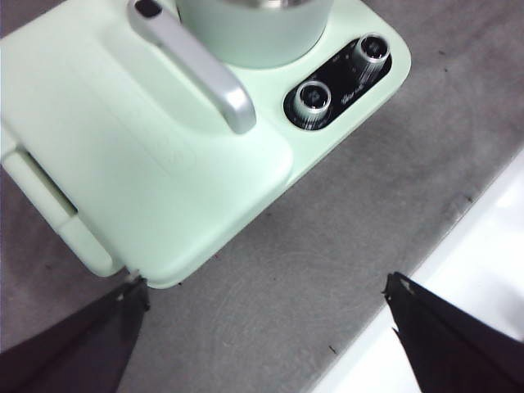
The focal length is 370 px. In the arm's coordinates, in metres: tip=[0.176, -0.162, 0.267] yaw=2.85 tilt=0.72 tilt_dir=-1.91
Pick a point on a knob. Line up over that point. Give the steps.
Knob: at (370, 55)
Going straight down, the gripper lands at: (258, 320)
Error right in the picture ≈ 0.106 m
Error up in the picture ≈ 0.243 m
Picture right, in the arm's axes = (cos(yaw), sin(yaw)) = (cos(2.85), sin(2.85)) = (-0.958, 0.287)
Picture up, in the arm's axes = (-sin(yaw), cos(yaw)) = (-0.287, -0.958)
Move = error right * picture right + error up * picture up = 0.106 * (-0.958, 0.287) + 0.243 * (-0.287, -0.958) = (-0.171, -0.202) m
New position = tip + move = (0.176, -0.162) + (-0.171, -0.202) = (0.005, -0.364) m
Length of the move = sqrt((-0.171)^2 + (-0.202)^2) = 0.265 m
Lined up to begin with (within 0.02 m)? 0.265 >= 0.02, so no
